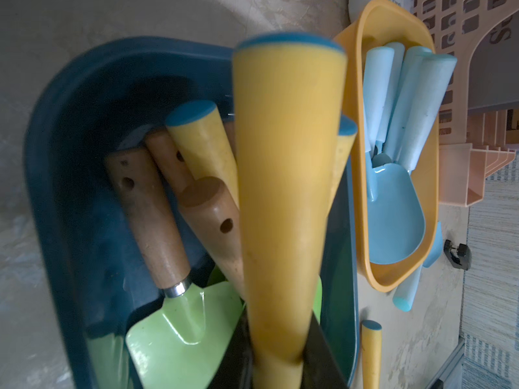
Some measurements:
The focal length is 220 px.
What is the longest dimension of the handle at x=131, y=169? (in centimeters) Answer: approx. 7.9 cm
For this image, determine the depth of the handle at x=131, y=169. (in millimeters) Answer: approx. 113 mm
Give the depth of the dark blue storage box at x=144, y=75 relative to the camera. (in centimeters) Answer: approx. 9.6 cm
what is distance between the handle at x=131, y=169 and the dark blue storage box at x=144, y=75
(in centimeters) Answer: approx. 4.5 cm
